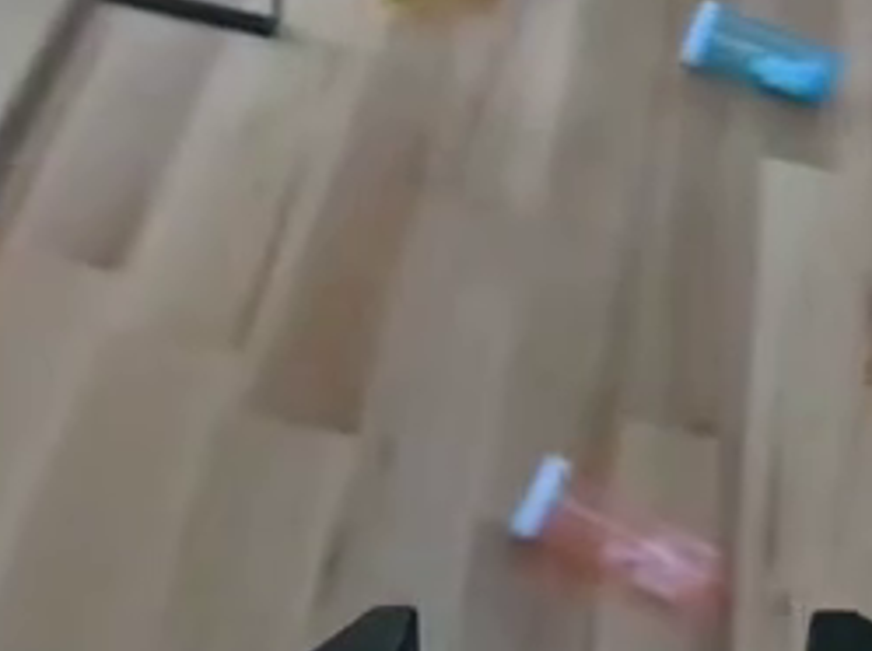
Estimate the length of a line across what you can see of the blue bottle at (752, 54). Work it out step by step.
True span ≈ 6.8 cm
Endpoints: (688, 28), (834, 88)
Apparent span = √((834 - 688)² + (88 - 28)²) = 158 px
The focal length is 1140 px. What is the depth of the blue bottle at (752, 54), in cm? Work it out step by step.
Distance = focal length · true span / apparent span = 1140 · 6.8 / 158 = 49.1 cm
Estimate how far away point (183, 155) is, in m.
0.416
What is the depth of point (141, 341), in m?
0.374
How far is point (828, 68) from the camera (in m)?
0.484
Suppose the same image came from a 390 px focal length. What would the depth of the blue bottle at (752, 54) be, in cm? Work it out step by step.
Distance = focal length · true span / apparent span = 390 · 6.8 / 158 = 16.8 cm
